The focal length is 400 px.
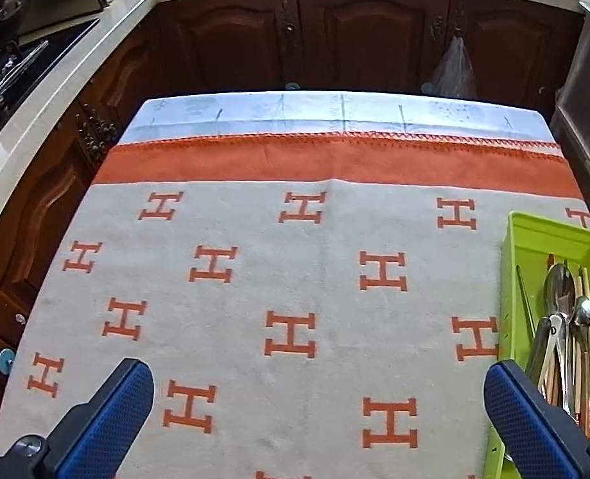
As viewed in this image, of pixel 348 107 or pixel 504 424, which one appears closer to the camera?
pixel 504 424

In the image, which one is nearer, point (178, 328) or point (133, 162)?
point (178, 328)

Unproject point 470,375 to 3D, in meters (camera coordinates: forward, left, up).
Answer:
(0.310, -0.154, -0.120)

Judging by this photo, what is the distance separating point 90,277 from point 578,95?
43.86 inches

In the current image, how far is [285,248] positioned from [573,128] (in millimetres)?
884

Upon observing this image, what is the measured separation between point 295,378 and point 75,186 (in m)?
0.525

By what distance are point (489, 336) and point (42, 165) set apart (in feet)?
2.088

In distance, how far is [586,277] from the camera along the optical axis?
33.7 centimetres

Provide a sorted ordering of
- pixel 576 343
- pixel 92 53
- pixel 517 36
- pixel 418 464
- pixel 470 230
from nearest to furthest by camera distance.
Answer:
pixel 418 464 → pixel 576 343 → pixel 470 230 → pixel 92 53 → pixel 517 36

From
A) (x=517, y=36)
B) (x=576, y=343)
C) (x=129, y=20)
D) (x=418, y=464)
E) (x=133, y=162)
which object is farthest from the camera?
(x=517, y=36)

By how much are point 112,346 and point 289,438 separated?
0.650ft

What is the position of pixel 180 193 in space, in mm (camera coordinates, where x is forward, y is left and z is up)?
(472, 142, 57)

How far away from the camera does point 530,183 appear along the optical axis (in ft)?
1.431

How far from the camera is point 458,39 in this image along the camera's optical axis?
0.838 metres

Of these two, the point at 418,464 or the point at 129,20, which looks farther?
the point at 129,20

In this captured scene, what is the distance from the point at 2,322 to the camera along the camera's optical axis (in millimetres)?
427

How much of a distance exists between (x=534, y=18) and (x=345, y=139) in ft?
2.408

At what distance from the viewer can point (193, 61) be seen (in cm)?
95.5

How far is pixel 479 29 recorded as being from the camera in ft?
2.662

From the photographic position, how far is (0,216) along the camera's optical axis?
0.425 metres

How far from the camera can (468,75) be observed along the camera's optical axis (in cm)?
89.0

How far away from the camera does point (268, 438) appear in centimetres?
29.7

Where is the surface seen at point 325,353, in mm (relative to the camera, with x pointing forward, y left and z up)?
(338, -26, -100)
